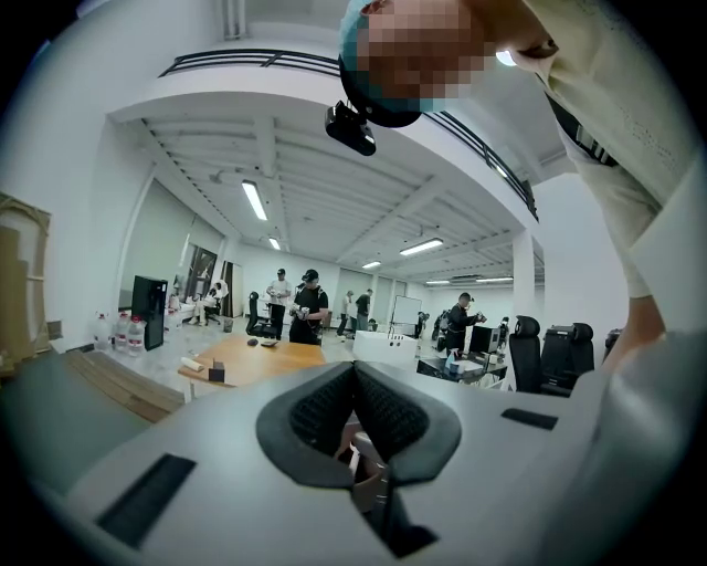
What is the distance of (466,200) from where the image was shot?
2044 millimetres

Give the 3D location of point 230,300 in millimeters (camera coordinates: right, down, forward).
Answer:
(-4601, 752, 5393)

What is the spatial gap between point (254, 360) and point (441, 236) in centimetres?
389.5

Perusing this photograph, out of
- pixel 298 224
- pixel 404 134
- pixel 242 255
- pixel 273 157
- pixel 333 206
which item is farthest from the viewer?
pixel 242 255

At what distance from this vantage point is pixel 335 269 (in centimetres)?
635.2

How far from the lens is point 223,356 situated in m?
1.07

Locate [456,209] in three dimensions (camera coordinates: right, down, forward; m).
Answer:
(1.668, -1.142, 2.322)

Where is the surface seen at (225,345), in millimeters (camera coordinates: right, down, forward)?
(-1190, 612, 1276)

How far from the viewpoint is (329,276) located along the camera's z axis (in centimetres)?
633.1

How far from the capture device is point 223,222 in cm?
429.0

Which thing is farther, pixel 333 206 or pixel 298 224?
pixel 298 224

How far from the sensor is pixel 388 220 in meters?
2.97

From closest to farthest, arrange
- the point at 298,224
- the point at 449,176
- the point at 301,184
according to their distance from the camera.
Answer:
the point at 449,176, the point at 301,184, the point at 298,224

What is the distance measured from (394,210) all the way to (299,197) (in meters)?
1.75

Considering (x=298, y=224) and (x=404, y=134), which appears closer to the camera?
(x=404, y=134)

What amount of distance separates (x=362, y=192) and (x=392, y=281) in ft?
13.14

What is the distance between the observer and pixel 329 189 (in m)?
2.50

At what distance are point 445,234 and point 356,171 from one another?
2.39 m

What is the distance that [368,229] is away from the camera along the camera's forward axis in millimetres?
3851

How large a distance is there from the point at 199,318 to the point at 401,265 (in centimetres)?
640.0

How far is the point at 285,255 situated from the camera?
19.910 feet

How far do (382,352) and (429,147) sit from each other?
165.65 inches
